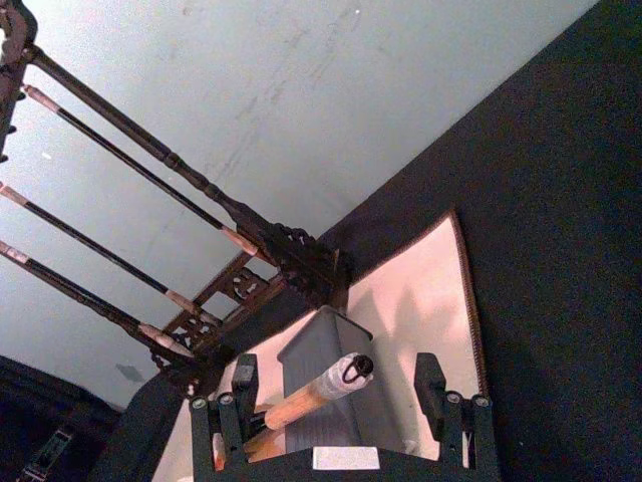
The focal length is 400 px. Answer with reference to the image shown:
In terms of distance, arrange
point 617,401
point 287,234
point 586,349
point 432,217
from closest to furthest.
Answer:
point 617,401, point 586,349, point 432,217, point 287,234

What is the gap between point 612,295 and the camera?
0.185 meters

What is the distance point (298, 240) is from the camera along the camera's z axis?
38.4cm

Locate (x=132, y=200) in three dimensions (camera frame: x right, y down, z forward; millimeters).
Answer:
(-271, -60, 574)

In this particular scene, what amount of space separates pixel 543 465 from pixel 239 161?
43.9 centimetres

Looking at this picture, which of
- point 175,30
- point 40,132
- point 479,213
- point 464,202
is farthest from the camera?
point 40,132

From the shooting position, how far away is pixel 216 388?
0.518 meters

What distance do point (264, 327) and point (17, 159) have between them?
42.8 cm

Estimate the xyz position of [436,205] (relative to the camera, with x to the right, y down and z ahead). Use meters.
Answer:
(0.108, -0.033, 0.360)

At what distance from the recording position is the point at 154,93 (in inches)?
18.25

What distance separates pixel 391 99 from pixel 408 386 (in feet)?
0.995

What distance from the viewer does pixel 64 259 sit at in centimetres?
68.6

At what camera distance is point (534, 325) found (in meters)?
0.209

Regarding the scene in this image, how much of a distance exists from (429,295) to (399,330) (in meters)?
0.034

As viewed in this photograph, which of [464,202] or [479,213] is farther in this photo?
[464,202]

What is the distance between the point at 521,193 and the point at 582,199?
48 millimetres

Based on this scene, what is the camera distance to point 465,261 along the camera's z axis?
274 mm

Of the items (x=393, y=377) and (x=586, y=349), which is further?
(x=393, y=377)

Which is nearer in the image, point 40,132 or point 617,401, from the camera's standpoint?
point 617,401

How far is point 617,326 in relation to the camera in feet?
0.576

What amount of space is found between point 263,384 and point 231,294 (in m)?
0.102

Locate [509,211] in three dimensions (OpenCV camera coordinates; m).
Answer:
(0.134, -0.021, 0.277)

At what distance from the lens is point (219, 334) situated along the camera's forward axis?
46.1 centimetres
